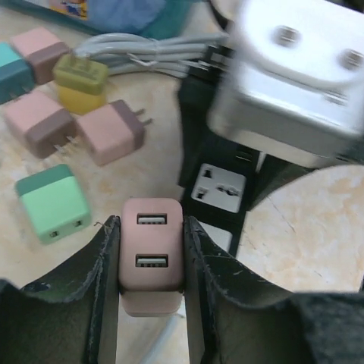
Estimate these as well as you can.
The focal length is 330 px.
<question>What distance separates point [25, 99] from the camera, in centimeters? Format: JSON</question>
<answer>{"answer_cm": 25.8}</answer>
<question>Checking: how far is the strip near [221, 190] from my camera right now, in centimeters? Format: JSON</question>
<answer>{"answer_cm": 24.5}</answer>
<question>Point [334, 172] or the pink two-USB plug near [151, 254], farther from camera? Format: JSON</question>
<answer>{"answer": "point [334, 172]"}</answer>
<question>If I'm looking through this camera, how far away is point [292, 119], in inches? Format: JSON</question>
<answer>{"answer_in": 3.7}</answer>
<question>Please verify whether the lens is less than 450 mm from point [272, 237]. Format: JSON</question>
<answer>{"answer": true}</answer>
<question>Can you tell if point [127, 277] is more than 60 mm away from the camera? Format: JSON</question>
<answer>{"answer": true}</answer>
